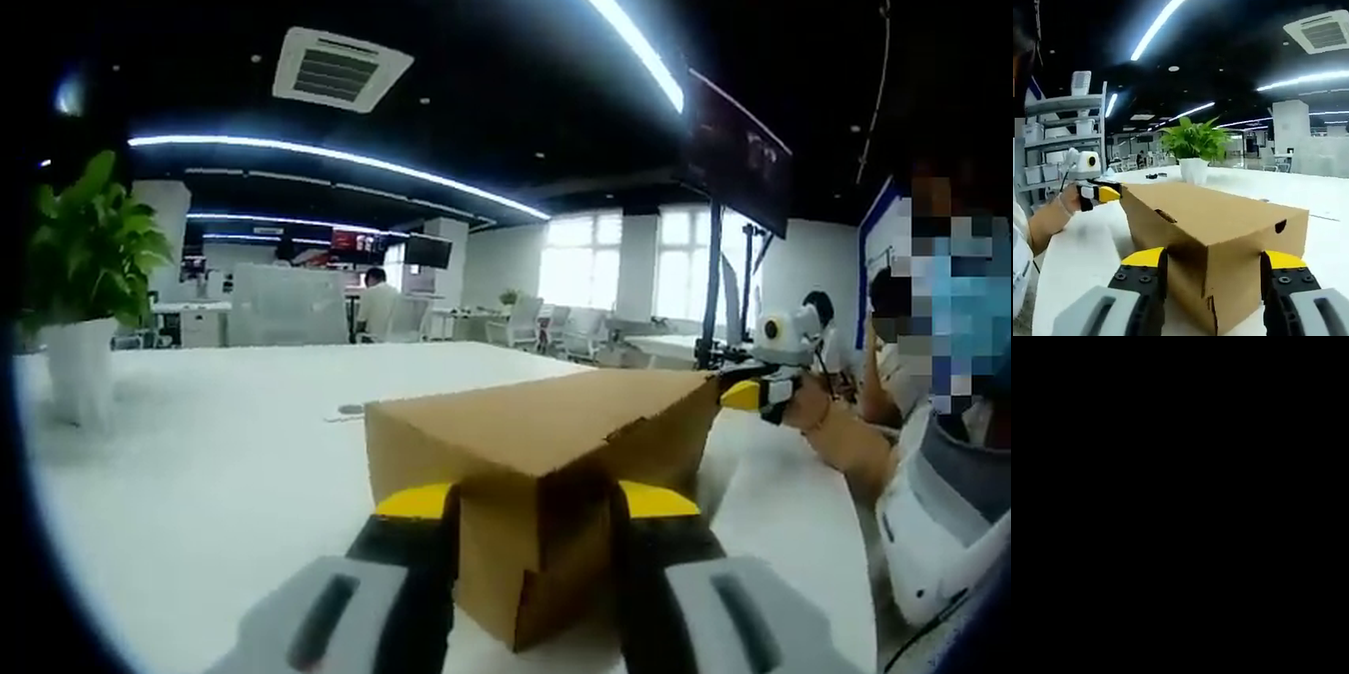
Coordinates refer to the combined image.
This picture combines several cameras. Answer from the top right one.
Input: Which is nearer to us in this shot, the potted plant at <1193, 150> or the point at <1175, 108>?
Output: the potted plant at <1193, 150>
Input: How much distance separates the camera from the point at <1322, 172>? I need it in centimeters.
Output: 83.3 centimeters
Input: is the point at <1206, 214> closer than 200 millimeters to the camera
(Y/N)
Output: Y
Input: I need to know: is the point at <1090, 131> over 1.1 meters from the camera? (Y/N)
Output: Y
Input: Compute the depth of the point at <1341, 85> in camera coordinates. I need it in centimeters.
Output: 250.8 centimeters
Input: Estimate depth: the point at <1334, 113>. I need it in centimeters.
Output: 385.0 centimeters
